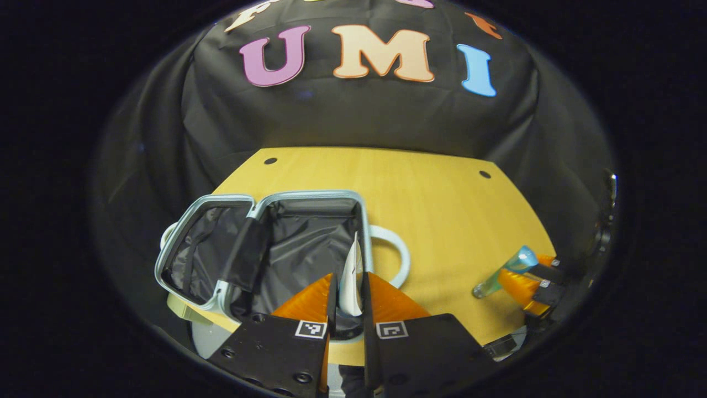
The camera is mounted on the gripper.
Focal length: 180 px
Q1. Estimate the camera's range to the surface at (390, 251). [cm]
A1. approx. 32.6cm

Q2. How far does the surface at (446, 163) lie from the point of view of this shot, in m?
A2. approx. 0.598m

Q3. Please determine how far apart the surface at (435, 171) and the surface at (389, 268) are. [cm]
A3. approx. 42.4cm

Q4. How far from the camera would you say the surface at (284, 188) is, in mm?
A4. approx. 496mm

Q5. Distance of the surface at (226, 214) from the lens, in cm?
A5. approx. 36.5cm

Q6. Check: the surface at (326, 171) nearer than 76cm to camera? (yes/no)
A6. yes

